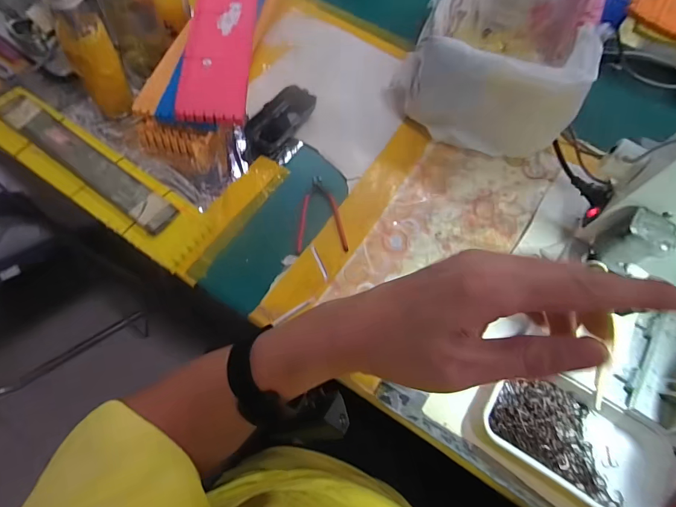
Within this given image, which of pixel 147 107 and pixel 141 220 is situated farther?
pixel 147 107

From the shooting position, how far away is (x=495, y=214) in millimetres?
555

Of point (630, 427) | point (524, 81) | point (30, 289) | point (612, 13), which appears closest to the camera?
point (630, 427)

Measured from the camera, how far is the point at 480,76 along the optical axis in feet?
1.616

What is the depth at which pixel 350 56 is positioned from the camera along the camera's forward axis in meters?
0.652

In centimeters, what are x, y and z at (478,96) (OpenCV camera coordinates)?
(17.1, -19.1, 50.9)

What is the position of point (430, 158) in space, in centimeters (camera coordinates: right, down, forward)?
(13.0, -13.4, 58.1)

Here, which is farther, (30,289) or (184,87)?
(30,289)

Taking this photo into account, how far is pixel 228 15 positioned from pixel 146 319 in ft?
3.171

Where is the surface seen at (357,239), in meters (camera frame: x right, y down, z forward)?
(0.024, -0.016, 0.498)

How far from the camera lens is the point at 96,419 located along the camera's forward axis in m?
0.275

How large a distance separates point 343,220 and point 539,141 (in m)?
0.280

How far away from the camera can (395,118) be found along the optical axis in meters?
0.606

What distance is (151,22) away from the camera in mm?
525

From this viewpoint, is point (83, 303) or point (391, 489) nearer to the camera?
point (391, 489)

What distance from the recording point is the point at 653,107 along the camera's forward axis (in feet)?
2.293

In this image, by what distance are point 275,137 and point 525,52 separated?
1.404 feet

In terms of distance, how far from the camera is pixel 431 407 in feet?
1.520

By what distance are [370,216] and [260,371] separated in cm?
29.9

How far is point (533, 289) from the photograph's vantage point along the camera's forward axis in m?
0.207

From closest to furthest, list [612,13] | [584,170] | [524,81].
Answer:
[524,81] < [584,170] < [612,13]

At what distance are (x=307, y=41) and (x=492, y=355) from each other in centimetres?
60.8

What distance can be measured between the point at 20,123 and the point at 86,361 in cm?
81.6
